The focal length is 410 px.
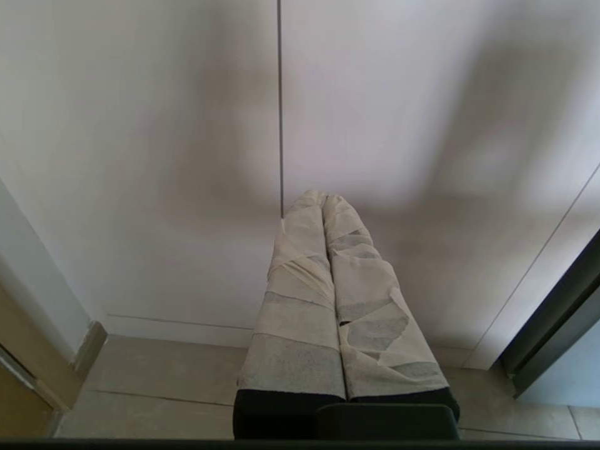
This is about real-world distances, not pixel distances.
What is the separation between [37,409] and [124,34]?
0.781 m

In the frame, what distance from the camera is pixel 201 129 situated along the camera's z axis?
0.569 meters

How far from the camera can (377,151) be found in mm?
578

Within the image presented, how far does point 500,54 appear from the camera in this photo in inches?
18.18

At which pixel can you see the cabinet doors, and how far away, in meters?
(279,124), 0.558 meters

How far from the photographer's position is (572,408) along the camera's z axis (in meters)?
0.979

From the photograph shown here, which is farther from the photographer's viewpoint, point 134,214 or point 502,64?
point 134,214

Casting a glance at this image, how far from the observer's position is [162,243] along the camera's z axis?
0.761 m

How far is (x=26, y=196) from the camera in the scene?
2.223 feet

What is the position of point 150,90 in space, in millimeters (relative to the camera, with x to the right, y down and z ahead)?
(-198, -177, 528)

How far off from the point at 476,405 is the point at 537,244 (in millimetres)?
507

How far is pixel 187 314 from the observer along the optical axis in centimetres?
95.7

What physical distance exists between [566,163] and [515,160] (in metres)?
0.072

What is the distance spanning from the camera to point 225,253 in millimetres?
775

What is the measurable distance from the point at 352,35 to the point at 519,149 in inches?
10.61

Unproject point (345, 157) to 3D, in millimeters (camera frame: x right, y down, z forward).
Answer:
(64, -98, 590)

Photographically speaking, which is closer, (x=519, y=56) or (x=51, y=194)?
(x=519, y=56)
